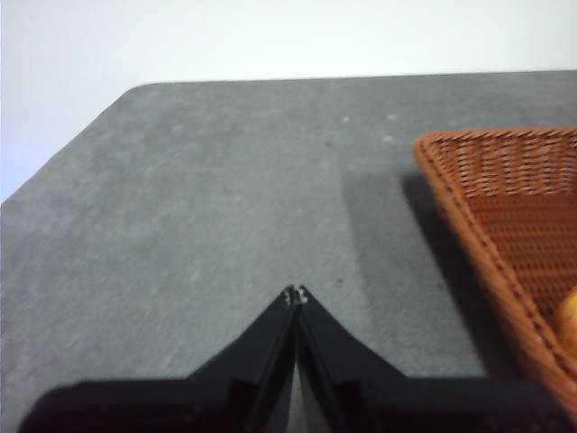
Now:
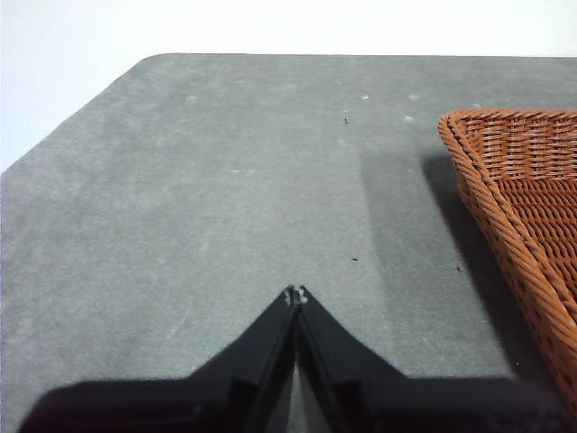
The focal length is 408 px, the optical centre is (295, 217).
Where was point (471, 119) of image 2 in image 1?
[443, 141]
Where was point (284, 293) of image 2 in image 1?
on the gripper
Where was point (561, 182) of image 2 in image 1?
[533, 196]
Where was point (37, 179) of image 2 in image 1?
[29, 215]
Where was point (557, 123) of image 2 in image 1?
[526, 140]
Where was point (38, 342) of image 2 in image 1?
[36, 378]
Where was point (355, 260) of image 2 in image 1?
[340, 281]
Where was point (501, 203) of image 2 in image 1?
[472, 223]
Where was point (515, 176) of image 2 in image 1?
[489, 192]
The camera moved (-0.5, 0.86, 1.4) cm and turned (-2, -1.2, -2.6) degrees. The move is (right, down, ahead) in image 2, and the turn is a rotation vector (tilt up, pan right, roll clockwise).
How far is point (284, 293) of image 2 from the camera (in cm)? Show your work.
In image 1: it moves with the camera, so can't triangulate
Depth by eye ≈ 12.4 cm
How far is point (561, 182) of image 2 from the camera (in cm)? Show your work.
In image 1: (533, 196)
Lens distortion: small
Corrected for the turn = (533, 196) rotated by (2, 1.2, 2.6) degrees = (546, 193)
Shift in x = 546 − 561 = -15 px
Pixels from centre = 546 − 295 = 251 px
Depth = (focal length × move right − pixels from centre × move ahead) ÷ shift = (408 × (-0.5) − 251 × 1.4) ÷ (-15) = (-204 − 351.4) ÷ (-15) = -555.4 ÷ (-15) = 37.0 cm
